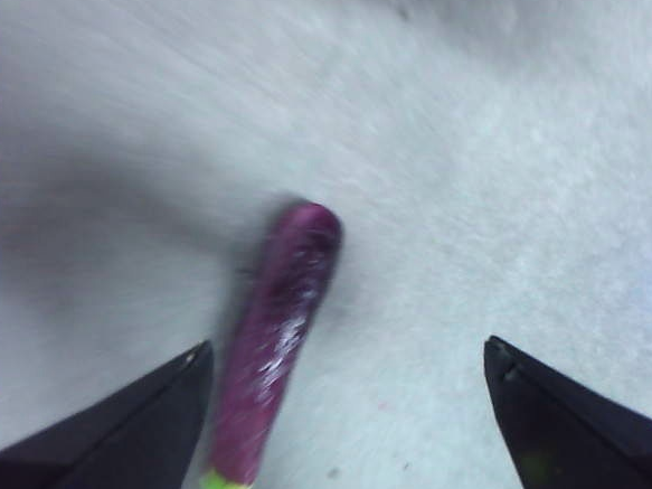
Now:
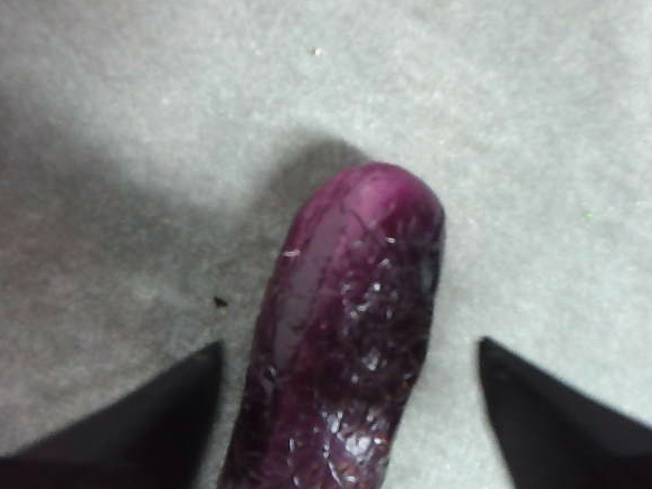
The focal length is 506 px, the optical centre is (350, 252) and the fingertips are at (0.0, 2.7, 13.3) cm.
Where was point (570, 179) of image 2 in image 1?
[424, 222]
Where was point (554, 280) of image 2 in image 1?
[414, 273]
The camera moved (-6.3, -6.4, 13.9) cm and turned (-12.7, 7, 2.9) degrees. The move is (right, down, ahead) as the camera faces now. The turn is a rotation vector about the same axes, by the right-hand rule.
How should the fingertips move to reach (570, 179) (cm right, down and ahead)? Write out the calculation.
Same point in image 1: (424, 222)
Lens distortion: small
With the camera's turn undone = (424, 222) rotated by (12.7, -7, -2.9) degrees = (359, 105)
Parallax in x = 359 - 570 = -211 px
Pixels from centre = 359 - 350 = 9 px
Depth = (focal length * move right - pixels from centre * move ahead) / parallax = (506 * (-6.3) - 9 * 13.9) / (-211) = (-3187.8 - 125.1) / (-211) = -3312.9 / (-211) = 15.7 cm
Right of the camera = (x - centre x) * depth / focal length = (570 - 350) * 15.7 / 506 = 6.8 cm
Down from the camera = (y - centre y) * depth / focal length = (179 - 252) * 15.7 / 506 = -2.3 cm
From the fingertips = (right, down, depth) - fingertips = (6.8, -2.3, 15.7) - (0.0, 2.7, 13.3) = (6.8, -5.0, 2.4) cm
Between the fingers? no
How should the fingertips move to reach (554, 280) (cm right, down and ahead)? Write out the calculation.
Same point in image 1: (414, 273)
Lens distortion: small
With the camera's turn undone = (414, 273) rotated by (12.7, -7, -2.9) degrees = (350, 158)
Parallax in x = 350 - 554 = -204 px
Pixels from centre = 350 - 350 = 0 px
Depth = (focal length * move right - pixels from centre * move ahead) / parallax = (506 * (-6.3) - 0 * 13.9) / (-204) = (-3187.8 - 0) / (-204) = -3187.8 / (-204) = 15.6 cm
Right of the camera = (x - centre x) * depth / focal length = (554 - 350) * 15.6 / 506 = 6.3 cm
Down from the camera = (y - centre y) * depth / focal length = (280 - 252) * 15.6 / 506 = 0.9 cm
From the fingertips = (right, down, depth) - fingertips = (6.3, 0.9, 15.6) - (0.0, 2.7, 13.3) = (6.3, -1.8, 2.3) cm
Between the fingers? no
